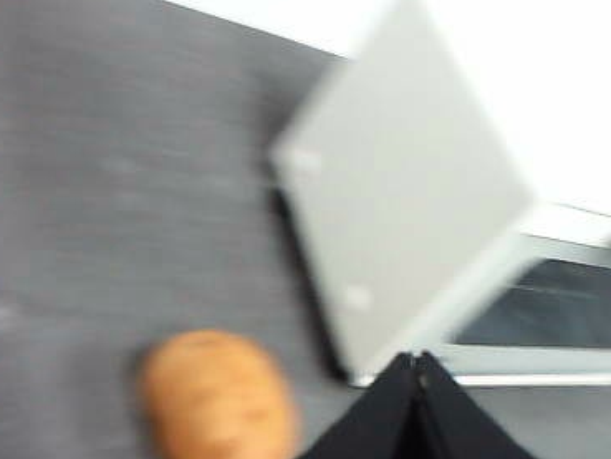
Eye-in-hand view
The off-center distance of the brown potato at (219, 401) from the gripper centerline is nine centimetres left.
The fingertips would come level with the brown potato at (219, 401) after a forward move of twenty-one centimetres.
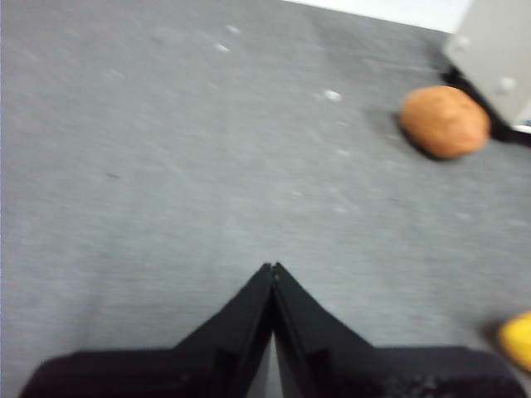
The off-center distance of the brown potato at (443, 120) from the gripper centerline is sixteen centimetres right.
The fingertips would come level with the brown potato at (443, 120) after a forward move of twenty-five centimetres.
